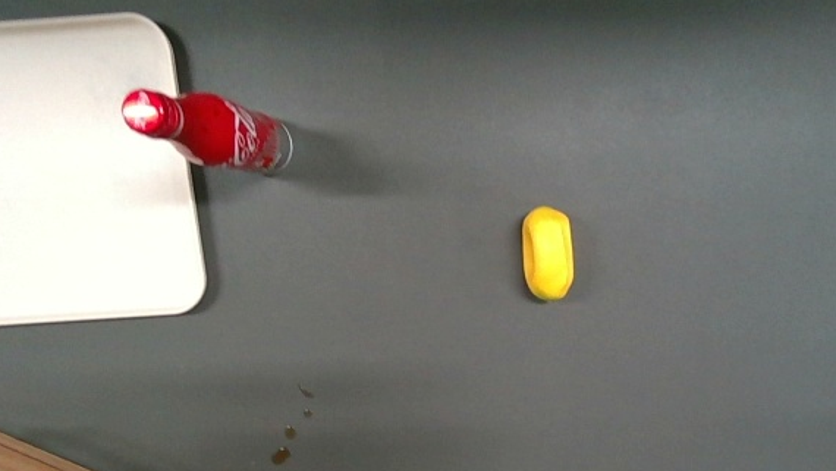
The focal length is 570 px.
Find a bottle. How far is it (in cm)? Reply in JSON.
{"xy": [210, 129], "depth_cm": 38.3}
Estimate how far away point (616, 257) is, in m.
0.53
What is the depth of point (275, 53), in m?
0.50
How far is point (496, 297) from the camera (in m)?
0.54
